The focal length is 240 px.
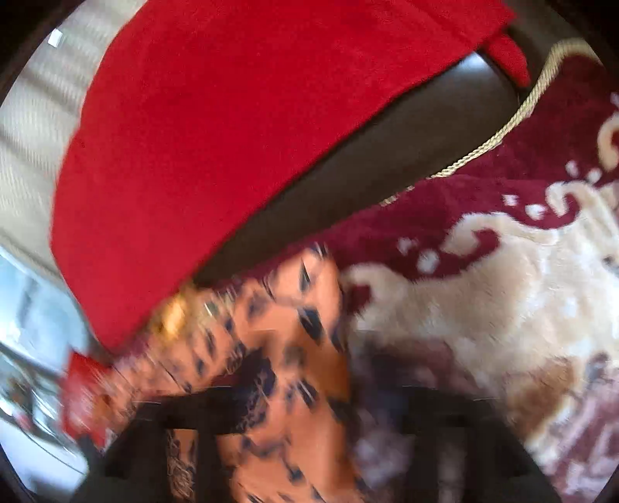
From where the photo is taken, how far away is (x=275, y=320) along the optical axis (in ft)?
0.560

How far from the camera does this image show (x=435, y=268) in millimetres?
154

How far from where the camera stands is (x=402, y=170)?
0.692ft

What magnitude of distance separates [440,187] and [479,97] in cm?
11.7

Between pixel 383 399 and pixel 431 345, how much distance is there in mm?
44

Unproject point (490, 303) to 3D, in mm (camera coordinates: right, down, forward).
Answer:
(111, 21, 118)

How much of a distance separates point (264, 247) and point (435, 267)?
198 mm

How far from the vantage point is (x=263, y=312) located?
18.0cm

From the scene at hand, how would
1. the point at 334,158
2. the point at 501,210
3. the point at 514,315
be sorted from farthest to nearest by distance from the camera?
the point at 334,158, the point at 501,210, the point at 514,315

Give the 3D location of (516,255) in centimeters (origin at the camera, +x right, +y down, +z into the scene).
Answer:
(13.8, -1.0, 11.8)

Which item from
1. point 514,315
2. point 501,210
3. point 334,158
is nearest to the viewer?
point 514,315

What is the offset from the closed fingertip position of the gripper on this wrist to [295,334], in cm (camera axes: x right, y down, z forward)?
(-1.3, 0.7, 2.7)

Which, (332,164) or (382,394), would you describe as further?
(332,164)

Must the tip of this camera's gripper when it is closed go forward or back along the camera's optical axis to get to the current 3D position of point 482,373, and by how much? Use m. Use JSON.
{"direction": "back", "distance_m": 0.027}

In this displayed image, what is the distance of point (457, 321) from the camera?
127mm

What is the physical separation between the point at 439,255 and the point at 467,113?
159 mm

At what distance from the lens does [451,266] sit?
0.147 metres

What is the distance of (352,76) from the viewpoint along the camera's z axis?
16.9 cm

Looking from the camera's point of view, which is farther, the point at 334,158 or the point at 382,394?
the point at 334,158

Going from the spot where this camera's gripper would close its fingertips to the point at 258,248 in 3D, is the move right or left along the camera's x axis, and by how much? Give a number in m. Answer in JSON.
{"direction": "left", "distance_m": 0.068}

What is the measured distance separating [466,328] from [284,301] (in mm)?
127

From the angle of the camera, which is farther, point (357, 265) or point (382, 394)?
point (357, 265)

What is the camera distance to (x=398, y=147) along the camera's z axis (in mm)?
201

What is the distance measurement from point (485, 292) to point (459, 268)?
26mm

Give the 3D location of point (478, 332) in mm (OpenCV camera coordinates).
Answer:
(100, 38, 116)

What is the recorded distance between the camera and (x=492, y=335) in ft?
0.358

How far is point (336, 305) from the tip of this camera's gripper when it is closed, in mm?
33
